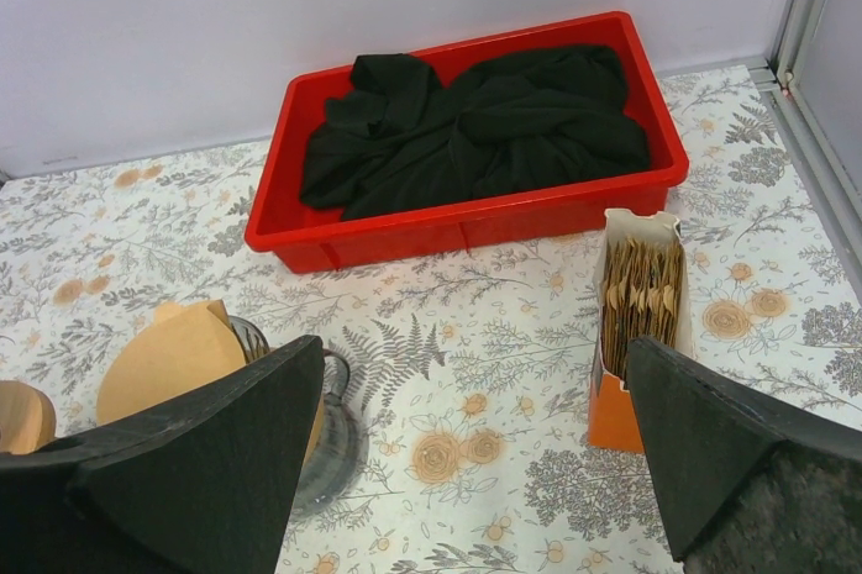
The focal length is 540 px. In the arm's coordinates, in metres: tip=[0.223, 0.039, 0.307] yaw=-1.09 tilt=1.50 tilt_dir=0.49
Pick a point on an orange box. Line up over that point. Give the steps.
Orange box: at (655, 228)
Where the gripper would land: (559, 544)
Gap right in the image ≈ 0.097 m
Gap up in the image ≈ 0.188 m
Image right, in the arm's axes = (cos(yaw), sin(yaw)) = (cos(-1.09), sin(-1.09)) = (0.462, -0.887)
Image up, in the arm's axes = (-sin(yaw), cos(yaw)) = (0.887, 0.462)
Move = gap right × image right + gap up × image up = 0.097 × (0.462, -0.887) + 0.188 × (0.887, 0.462) = (0.212, 0.001) m
New position = tip + move = (0.223, 0.039) + (0.212, 0.001) = (0.435, 0.040) m
Length of the move = √(0.212² + 0.001²) = 0.212 m
Already lined up (within 0.02 m)? 0.212 ≥ 0.02, so no
